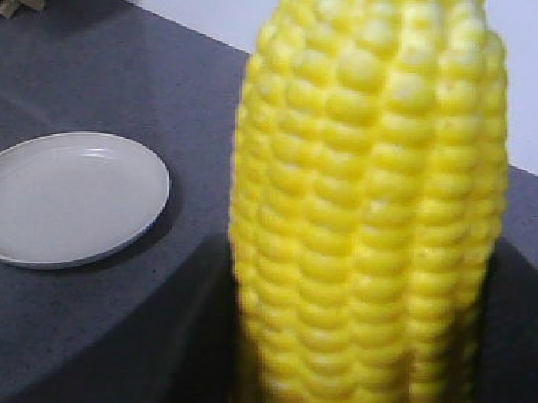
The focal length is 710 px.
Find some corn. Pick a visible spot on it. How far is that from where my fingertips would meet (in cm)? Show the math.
Where the fingertips would meet: at (363, 282), depth ≈ 12.0 cm
Corn: at (369, 165), depth ≈ 9.0 cm
Ahead = object depth - fingertip depth = 9.0 - 12.0 = -3.0 cm
Right of the fingertips ≈ 0.1 cm
Down from the fingertips ≈ -2.2 cm
Straight-line distance = √(ahead² + right² + down²) = √((-3.0)² + 0.1² + (-2.2)²) = 3.7 cm
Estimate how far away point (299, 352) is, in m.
0.080
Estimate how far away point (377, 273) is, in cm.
9.2
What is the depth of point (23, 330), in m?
0.621
